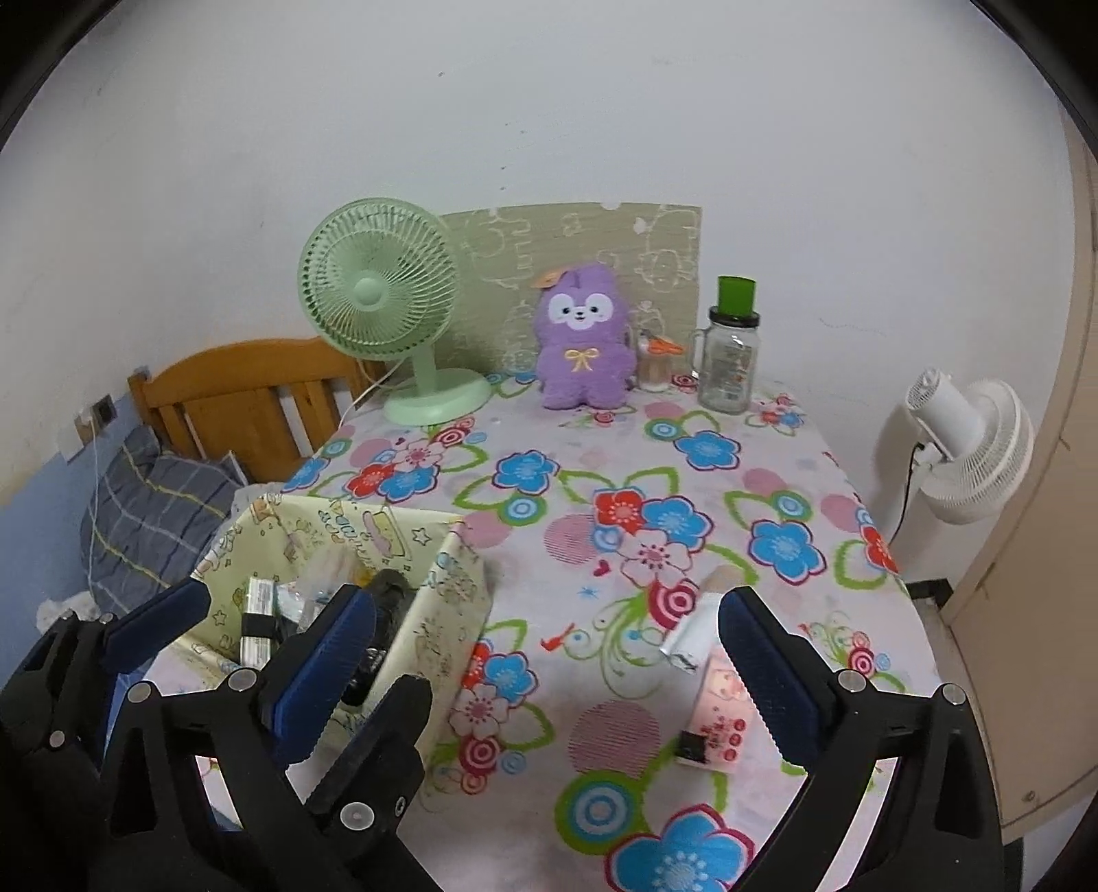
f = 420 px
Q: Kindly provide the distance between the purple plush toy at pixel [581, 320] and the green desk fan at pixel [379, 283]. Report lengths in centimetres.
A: My estimate is 27.3 cm.
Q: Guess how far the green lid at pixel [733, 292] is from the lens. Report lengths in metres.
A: It's 0.469 m away.
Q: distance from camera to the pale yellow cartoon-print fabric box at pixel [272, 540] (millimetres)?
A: I'd estimate 304 mm.
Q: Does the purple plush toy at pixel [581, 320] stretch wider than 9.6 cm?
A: yes
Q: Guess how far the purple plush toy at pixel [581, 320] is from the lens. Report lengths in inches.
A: Around 21.8 in.
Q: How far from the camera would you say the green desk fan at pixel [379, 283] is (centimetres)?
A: Its depth is about 42.6 cm.
